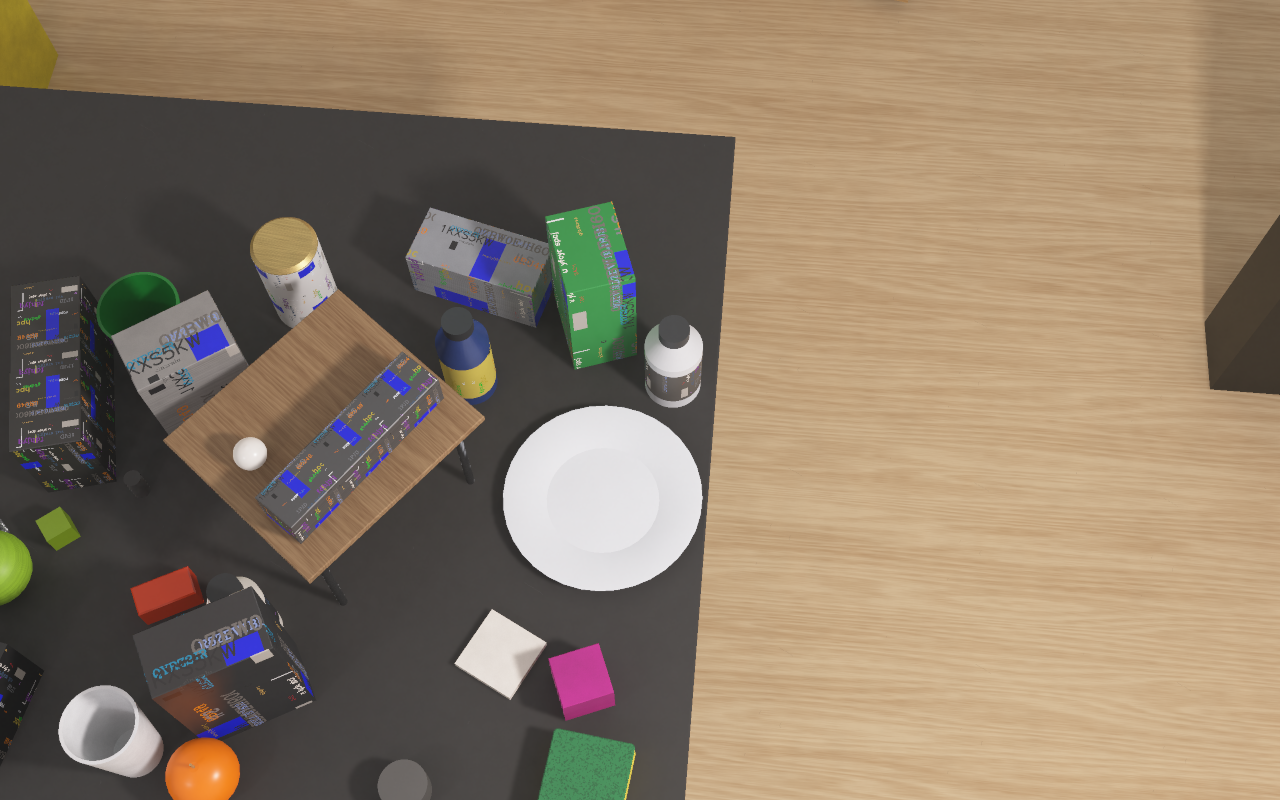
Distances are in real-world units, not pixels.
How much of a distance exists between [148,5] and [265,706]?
1691 mm

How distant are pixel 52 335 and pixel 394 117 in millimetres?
449

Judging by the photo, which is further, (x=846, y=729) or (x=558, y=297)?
(x=846, y=729)

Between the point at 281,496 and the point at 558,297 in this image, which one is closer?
the point at 281,496

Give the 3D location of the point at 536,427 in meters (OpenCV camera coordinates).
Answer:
(-0.104, 0.028, 1.483)

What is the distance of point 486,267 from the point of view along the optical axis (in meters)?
1.486

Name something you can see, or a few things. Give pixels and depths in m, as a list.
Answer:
- box [350, 447]: 1.273 m
- bottle [673, 362]: 1.414 m

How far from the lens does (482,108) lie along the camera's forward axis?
2.499 metres

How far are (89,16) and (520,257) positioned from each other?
1.485 meters

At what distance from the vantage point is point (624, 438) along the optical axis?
146.8 cm

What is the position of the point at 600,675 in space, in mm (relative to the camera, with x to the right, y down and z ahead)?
(-35, 247, 1325)

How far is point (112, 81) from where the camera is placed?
2.530 m

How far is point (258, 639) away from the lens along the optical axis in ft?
3.977

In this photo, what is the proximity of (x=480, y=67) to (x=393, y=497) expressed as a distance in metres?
1.405

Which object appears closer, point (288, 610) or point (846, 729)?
point (288, 610)

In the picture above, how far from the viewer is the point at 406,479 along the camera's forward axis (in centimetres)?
130.3

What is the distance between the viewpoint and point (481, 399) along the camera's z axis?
58.64 inches

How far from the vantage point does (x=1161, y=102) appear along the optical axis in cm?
249.3
